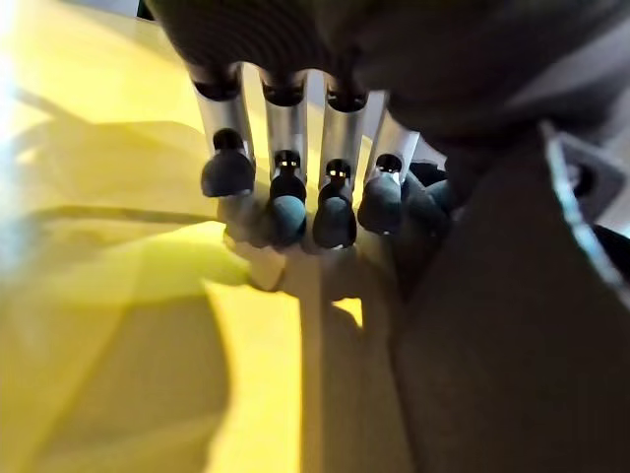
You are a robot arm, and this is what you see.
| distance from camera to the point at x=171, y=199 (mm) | 102 |
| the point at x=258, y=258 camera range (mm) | 102 |
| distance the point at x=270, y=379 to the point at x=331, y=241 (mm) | 56 |
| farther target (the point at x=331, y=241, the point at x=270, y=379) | point at x=331, y=241 |
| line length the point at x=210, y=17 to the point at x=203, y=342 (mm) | 72 |
